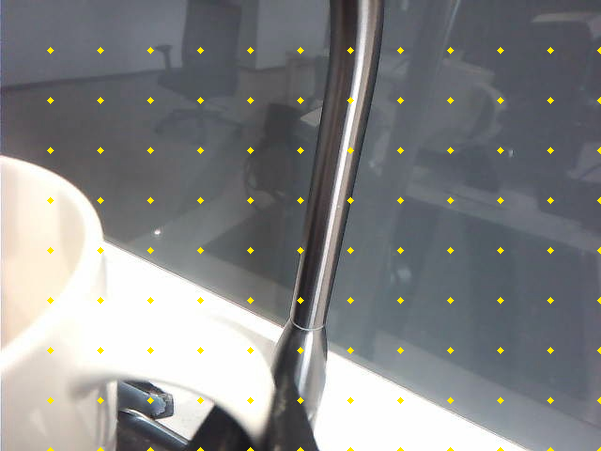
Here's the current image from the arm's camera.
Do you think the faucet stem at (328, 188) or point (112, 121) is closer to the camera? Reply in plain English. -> The faucet stem at (328, 188), it seems.
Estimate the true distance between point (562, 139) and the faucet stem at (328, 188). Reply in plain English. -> Close to 5.4 inches.
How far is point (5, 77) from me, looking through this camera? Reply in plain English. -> The camera is 17.3 inches from point (5, 77).
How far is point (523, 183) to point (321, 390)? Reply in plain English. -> About 7.5 inches, straight-line.
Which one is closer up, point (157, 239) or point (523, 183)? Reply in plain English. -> That would be point (523, 183).
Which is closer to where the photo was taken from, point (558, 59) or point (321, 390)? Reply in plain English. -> It's point (558, 59).
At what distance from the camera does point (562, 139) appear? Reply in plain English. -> The depth is 9.6 inches.
